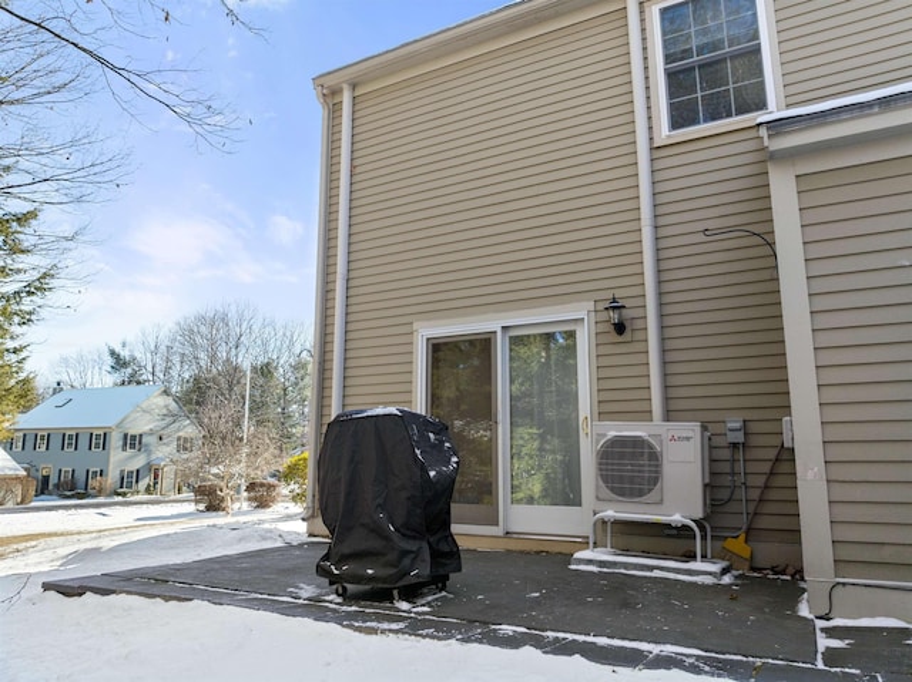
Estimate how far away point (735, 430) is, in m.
4.19
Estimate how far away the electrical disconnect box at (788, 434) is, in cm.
377.5
